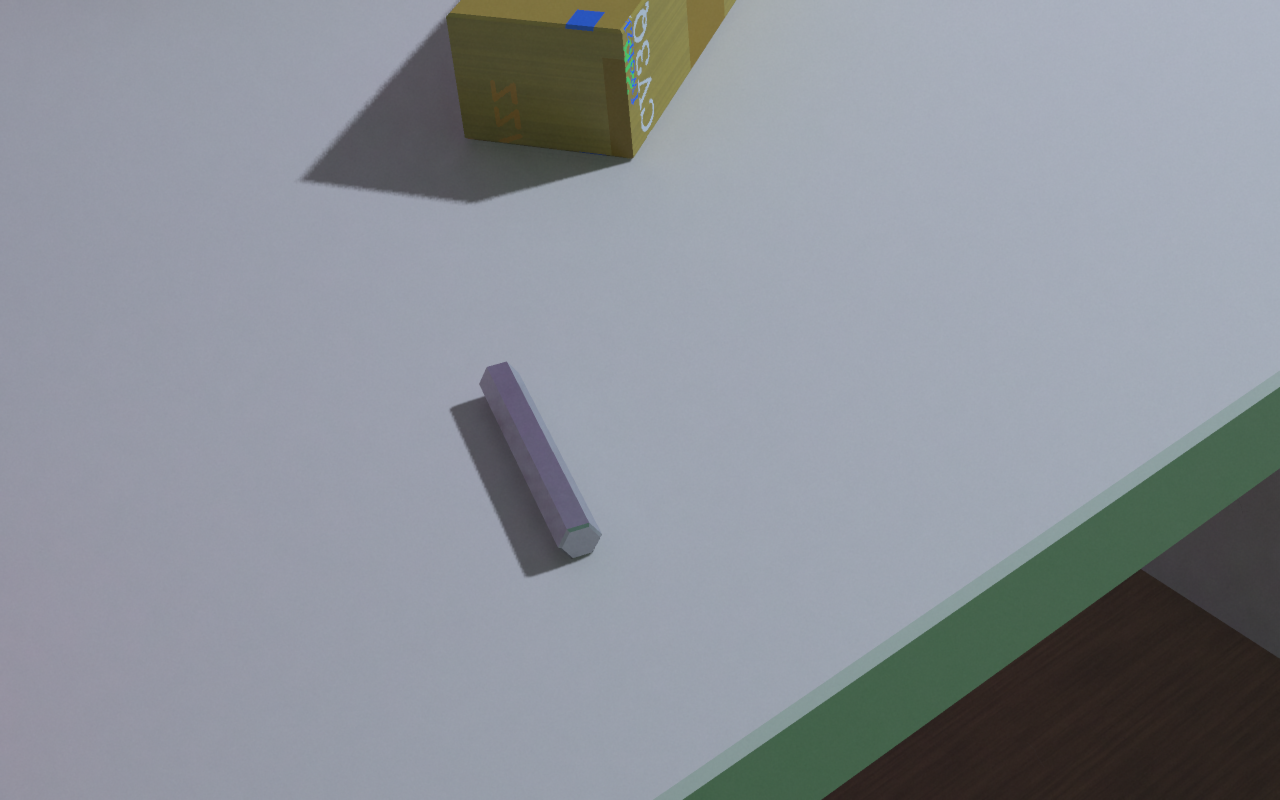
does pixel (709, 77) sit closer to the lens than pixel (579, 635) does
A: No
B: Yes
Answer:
A
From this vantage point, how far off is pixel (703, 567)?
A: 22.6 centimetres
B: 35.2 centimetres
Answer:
B
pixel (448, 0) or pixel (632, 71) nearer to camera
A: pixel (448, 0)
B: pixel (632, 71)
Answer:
B
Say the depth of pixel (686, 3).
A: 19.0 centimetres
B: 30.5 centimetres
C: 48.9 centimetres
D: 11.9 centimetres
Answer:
C
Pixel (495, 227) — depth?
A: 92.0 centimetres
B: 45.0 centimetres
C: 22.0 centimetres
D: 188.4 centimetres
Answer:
B
